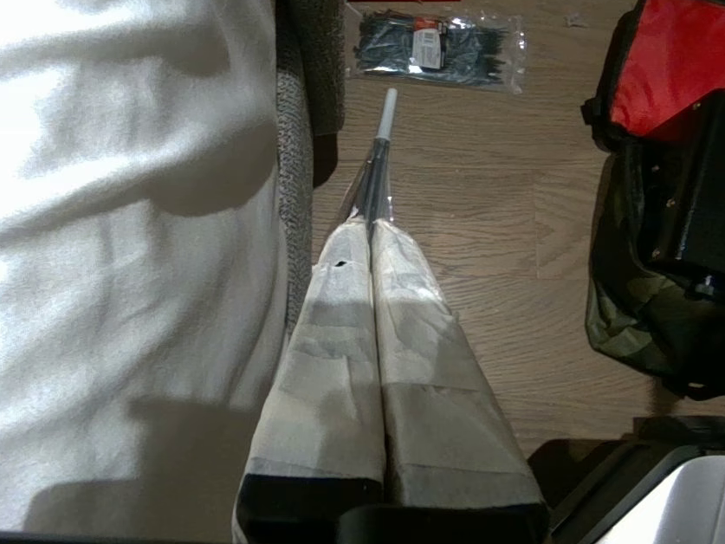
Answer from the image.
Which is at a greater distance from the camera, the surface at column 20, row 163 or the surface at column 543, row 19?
The surface at column 543, row 19.

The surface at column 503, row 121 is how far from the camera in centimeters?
The surface at column 503, row 121 sits about 69.5 cm away.

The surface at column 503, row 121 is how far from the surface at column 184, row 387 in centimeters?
Approximately 63.0 cm.

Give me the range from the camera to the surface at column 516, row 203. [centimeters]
Its depth is about 68.2 cm.

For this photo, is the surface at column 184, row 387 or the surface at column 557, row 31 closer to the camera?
The surface at column 184, row 387 is closest.

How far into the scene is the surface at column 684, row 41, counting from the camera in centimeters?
Maybe 65.9 cm.

